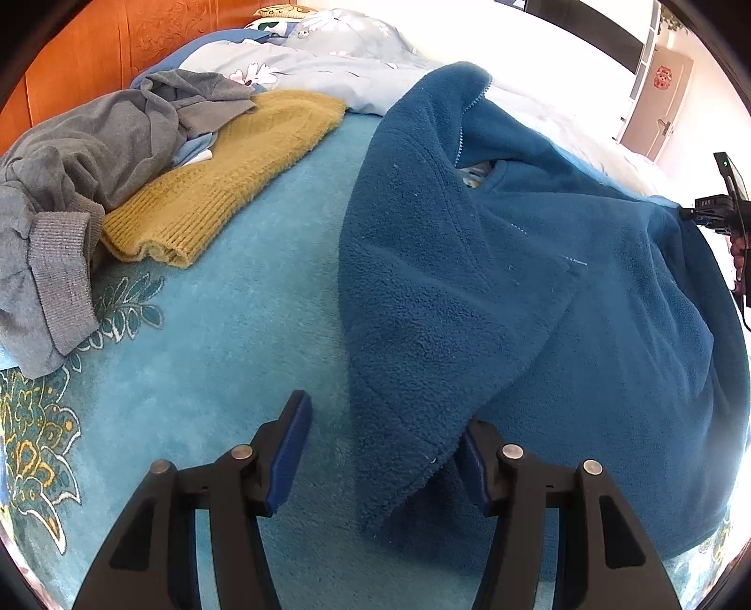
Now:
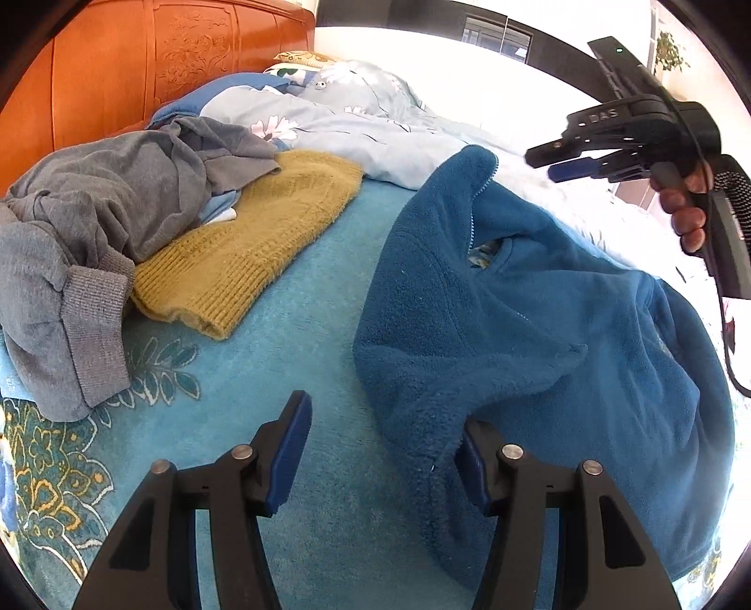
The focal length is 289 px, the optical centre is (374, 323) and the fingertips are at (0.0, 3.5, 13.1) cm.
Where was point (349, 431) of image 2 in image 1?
[314, 348]
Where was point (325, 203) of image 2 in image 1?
[302, 132]
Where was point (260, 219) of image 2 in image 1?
[235, 154]
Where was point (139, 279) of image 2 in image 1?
[110, 224]
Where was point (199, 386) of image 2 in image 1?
[162, 315]
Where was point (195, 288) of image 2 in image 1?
[162, 221]
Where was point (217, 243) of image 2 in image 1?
[190, 181]
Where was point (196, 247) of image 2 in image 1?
[169, 187]
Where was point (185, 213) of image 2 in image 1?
[156, 156]
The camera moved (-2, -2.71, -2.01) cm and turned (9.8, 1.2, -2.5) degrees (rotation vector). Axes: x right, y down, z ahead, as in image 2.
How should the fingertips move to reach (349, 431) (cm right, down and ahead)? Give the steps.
Match in image 1: (314, 348)
Lens distortion: small
With the camera's turn undone = (314, 348) rotated by (-9.8, -1.2, 2.5) degrees = (304, 396)
Shift in x = 304 - 349 = -45 px
Pixels from centre = 304 - 374 = -70 px
Depth = (focal length * move right - pixels from centre * move ahead) / shift = (289 * (-2) - (-70) * (-2.01)) / (-45) = (-578 - 140.7) / (-45) = -718.7 / (-45) = 16.0 cm
Right of the camera ≈ -1.4 cm
Down from the camera ≈ 6.3 cm
Offset = (right, down, depth) - fingertips = (-1.4, 6.3, 16.0) - (0.0, 3.5, 13.1) = (-1.4, 2.8, 2.9) cm
Would the fingertips close on that exact spot? no
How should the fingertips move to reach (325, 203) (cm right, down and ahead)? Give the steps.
Match in image 1: (302, 132)
Lens distortion: too large to triangulate
Depth ≈ 31.2 cm
Right of the camera ≈ -5.7 cm
Down from the camera ≈ -14.0 cm
Offset = (right, down, depth) - fingertips = (-5.7, -14.0, 31.2) - (0.0, 3.5, 13.1) = (-5.7, -17.5, 18.1) cm
Would the fingertips close on that exact spot? no
